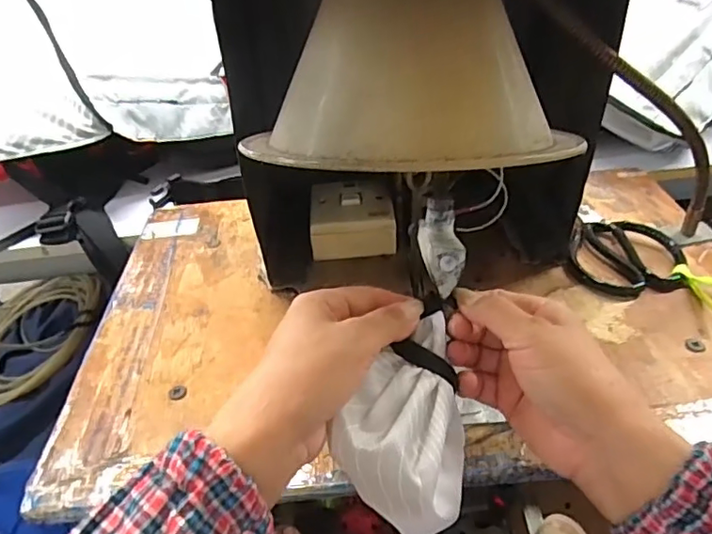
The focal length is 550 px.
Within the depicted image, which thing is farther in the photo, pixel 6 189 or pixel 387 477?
pixel 6 189

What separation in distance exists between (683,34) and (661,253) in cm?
38.5

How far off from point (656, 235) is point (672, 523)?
1.227ft

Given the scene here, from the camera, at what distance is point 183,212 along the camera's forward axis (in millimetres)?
667

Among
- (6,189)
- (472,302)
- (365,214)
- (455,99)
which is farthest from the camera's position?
(6,189)

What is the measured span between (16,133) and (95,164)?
12.7 cm

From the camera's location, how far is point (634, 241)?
55.5cm

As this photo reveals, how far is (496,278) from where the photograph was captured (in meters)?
0.534

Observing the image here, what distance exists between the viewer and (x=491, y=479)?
0.378m

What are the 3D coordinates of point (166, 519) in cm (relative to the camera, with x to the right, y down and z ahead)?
(-7.9, 10.5, 23.0)

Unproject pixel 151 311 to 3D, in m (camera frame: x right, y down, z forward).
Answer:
(-0.196, 0.043, 0.529)

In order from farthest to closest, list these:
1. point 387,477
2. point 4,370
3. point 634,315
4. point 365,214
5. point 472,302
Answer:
point 4,370, point 365,214, point 634,315, point 472,302, point 387,477

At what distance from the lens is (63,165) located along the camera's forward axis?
2.490 ft

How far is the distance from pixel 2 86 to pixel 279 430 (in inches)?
26.43

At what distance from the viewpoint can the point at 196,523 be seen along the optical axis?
0.759 ft

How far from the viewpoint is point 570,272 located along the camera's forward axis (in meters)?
0.534

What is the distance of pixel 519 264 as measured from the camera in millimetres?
550

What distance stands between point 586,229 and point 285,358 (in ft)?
1.364

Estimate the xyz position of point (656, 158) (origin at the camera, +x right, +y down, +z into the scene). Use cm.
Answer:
(38.7, -14.0, 71.0)

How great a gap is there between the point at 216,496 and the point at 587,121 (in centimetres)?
41.6

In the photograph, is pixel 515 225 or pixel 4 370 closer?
pixel 515 225

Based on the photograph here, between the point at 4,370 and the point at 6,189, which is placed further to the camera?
the point at 4,370

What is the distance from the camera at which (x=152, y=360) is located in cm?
47.8
